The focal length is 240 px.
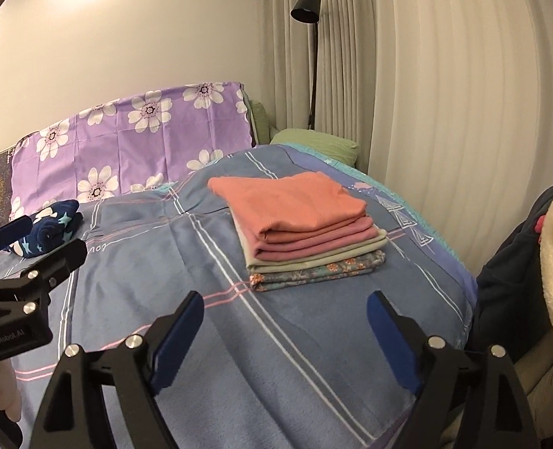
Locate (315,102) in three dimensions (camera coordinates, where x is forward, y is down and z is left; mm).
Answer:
(1163, -657, -202)

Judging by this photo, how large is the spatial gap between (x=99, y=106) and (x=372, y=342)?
146.7 centimetres

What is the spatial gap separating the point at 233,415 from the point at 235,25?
6.129ft

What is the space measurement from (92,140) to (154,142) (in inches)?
13.98

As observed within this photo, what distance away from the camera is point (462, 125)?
1.968 ft

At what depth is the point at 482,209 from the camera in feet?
2.050

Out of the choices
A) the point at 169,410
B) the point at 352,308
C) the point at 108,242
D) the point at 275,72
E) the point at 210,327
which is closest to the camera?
the point at 169,410

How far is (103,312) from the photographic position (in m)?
0.280

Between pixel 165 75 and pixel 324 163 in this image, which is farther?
pixel 165 75

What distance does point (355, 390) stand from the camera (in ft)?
0.686

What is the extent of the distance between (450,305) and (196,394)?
43.5cm

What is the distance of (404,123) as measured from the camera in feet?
2.626

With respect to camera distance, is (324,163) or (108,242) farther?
(324,163)

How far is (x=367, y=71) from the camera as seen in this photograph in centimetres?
83.5

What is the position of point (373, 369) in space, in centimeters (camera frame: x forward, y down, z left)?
(23.0, 17.3, -11.4)

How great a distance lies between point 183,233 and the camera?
17.86 inches

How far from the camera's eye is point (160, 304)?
11.79 inches

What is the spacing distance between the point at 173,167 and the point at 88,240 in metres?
0.709

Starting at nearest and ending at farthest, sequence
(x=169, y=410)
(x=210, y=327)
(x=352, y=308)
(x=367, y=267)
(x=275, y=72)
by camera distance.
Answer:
(x=169, y=410) < (x=210, y=327) < (x=352, y=308) < (x=367, y=267) < (x=275, y=72)

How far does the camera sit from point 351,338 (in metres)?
0.266

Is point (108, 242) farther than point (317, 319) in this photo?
Yes

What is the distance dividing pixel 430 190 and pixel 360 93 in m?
0.506

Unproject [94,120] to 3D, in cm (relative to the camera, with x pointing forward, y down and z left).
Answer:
(89.4, -53.9, 95.1)
